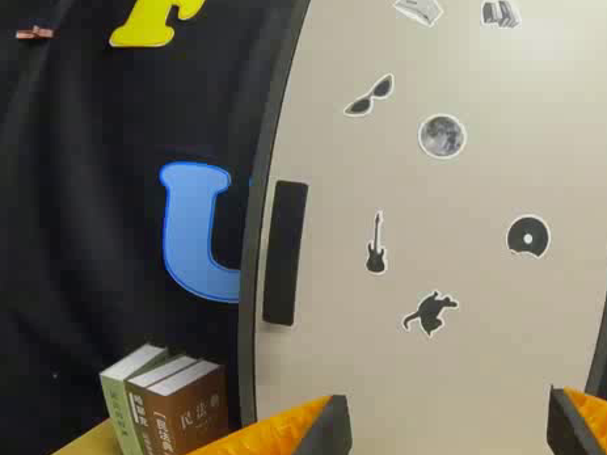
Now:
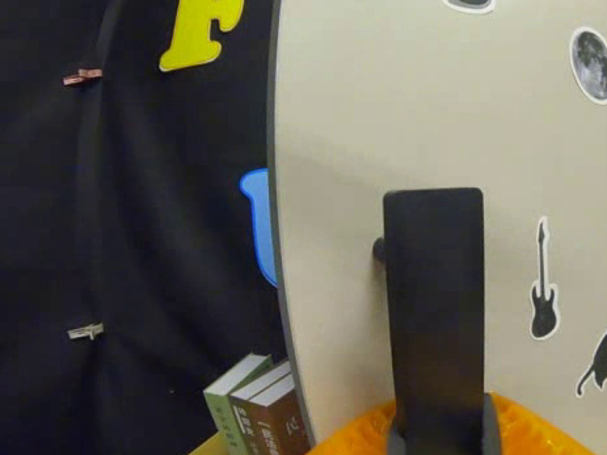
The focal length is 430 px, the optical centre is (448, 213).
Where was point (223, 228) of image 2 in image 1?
[133, 213]
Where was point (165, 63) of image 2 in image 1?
[116, 38]
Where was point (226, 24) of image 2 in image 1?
[184, 12]
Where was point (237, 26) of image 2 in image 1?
[195, 17]
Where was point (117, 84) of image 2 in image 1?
[63, 48]
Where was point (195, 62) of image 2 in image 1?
[145, 43]
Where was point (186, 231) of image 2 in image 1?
[91, 203]
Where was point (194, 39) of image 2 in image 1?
[150, 21]
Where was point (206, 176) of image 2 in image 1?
[125, 157]
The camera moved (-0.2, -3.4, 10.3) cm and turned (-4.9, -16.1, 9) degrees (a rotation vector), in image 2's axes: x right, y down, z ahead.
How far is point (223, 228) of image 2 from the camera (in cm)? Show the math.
Same point in image 1: (133, 213)
Lens distortion: too large to triangulate
Estimated depth ≈ 85.2 cm
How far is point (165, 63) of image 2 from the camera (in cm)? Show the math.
Same point in image 1: (116, 38)
Lens distortion: too large to triangulate
Estimated depth ≈ 81.4 cm
